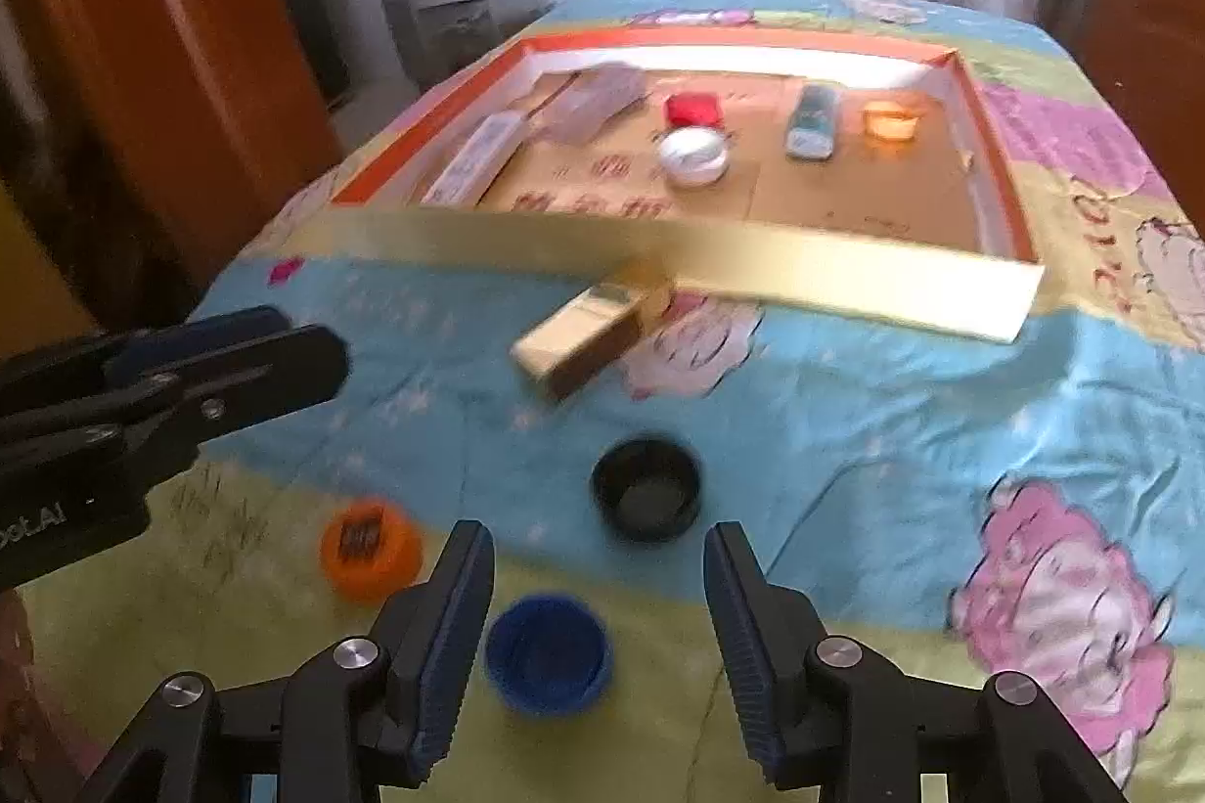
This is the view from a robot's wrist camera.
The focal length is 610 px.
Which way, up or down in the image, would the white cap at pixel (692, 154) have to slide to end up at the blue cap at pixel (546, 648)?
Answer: down
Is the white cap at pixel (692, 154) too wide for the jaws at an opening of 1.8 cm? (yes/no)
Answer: Yes.
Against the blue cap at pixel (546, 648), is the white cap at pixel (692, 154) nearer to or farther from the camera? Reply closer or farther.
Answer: farther
